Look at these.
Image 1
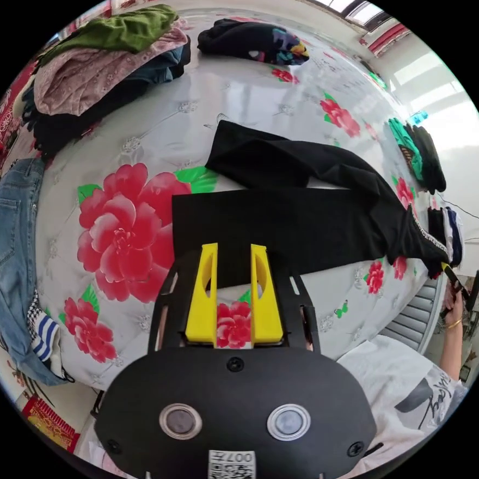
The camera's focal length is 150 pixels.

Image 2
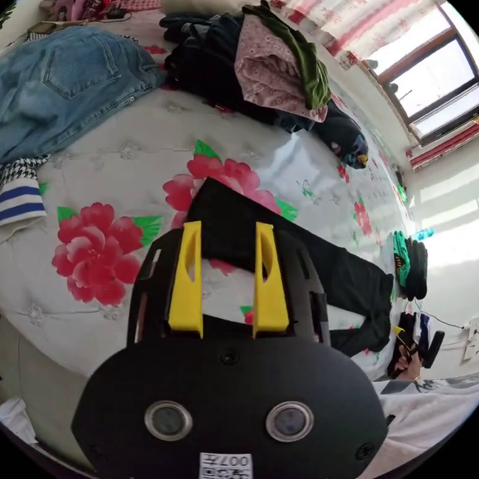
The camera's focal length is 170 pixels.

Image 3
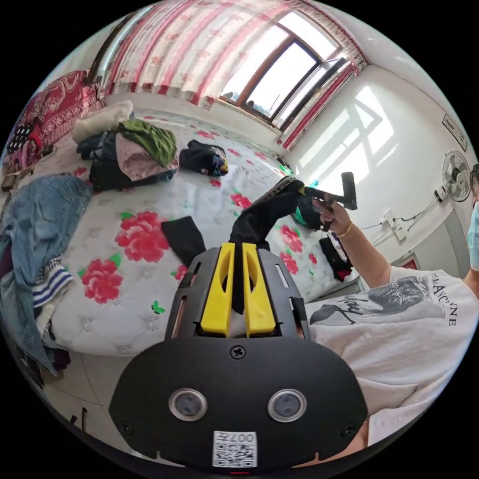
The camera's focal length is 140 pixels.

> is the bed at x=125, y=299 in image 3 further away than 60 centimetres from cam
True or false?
false
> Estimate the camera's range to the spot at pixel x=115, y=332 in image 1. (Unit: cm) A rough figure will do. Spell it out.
sixteen centimetres
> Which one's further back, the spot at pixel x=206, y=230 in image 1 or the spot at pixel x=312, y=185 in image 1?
the spot at pixel x=312, y=185 in image 1
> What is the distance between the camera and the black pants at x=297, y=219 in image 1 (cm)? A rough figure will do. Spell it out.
twenty-one centimetres
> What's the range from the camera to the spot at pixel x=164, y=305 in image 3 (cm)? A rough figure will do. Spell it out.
thirty-one centimetres
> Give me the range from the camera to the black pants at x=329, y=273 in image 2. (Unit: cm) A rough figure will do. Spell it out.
thirty-five centimetres
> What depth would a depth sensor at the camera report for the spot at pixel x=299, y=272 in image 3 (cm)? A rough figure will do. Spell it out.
sixty-eight centimetres
